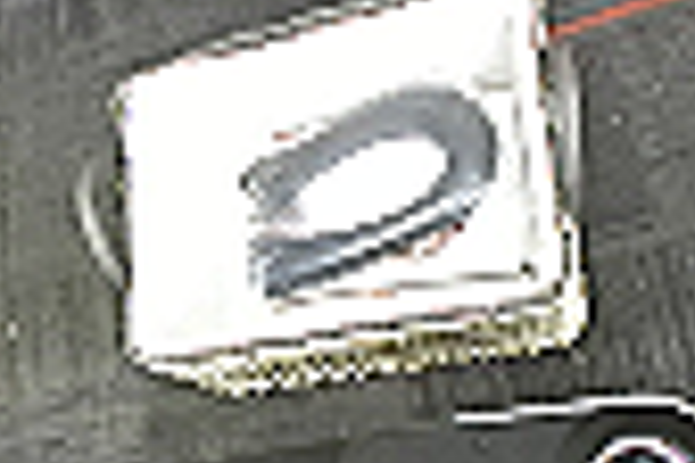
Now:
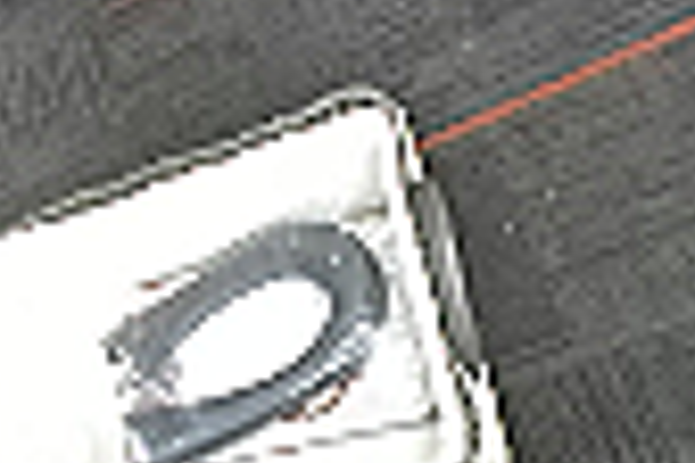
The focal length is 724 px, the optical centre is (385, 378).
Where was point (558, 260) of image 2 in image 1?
[655, 150]
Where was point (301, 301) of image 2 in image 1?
[418, 157]
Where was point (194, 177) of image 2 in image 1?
[344, 29]
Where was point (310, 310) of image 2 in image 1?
[426, 164]
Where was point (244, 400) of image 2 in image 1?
[360, 233]
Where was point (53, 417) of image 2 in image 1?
[192, 233]
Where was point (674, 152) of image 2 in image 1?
out of view
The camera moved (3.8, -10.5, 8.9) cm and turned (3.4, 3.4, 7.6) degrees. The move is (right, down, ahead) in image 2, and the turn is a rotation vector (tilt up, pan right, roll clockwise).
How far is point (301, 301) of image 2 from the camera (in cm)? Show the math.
Match in image 1: (418, 157)
Lens distortion: small
Without the rotation = (418, 157) rotated by (-3.4, -3.4, -7.6) degrees = (349, 203)
Parallax in y = 203 - 301 = -98 px
Pixels from centre = 203 - 378 = -175 px
Depth = (focal length * move down - pixels from centre * move ahead) / parallax = (724 * (-10.5) - (-175) * 8.9) / (-98) = (-7602 - (-1557.5)) / (-98) = -6044.5 / (-98) = 61.7 cm
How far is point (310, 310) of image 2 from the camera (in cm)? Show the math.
Match in image 1: (426, 164)
Lens distortion: small
Without the rotation = (426, 164) rotated by (-3.4, -3.4, -7.6) degrees = (357, 209)
Parallax in y = 209 - 310 = -101 px
Pixels from centre = 209 - 378 = -169 px
Depth = (focal length * move down - pixels from centre * move ahead) / parallax = (724 * (-10.5) - (-169) * 8.9) / (-101) = (-7602 - (-1504.1)) / (-101) = -6097.9 / (-101) = 60.4 cm
